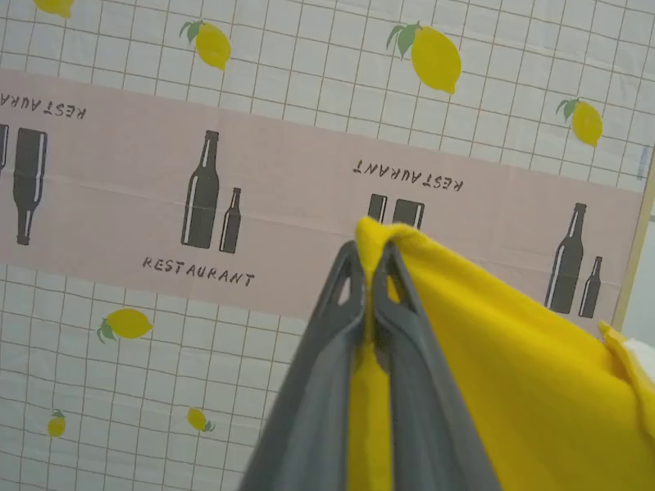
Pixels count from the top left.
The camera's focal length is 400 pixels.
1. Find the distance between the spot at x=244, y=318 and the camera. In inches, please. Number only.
25.5
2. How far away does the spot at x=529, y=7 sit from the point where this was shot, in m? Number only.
0.573
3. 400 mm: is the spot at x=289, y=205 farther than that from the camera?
Yes.
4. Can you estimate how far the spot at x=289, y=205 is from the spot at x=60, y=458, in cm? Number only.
57.9
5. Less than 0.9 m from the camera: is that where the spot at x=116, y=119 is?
Yes.
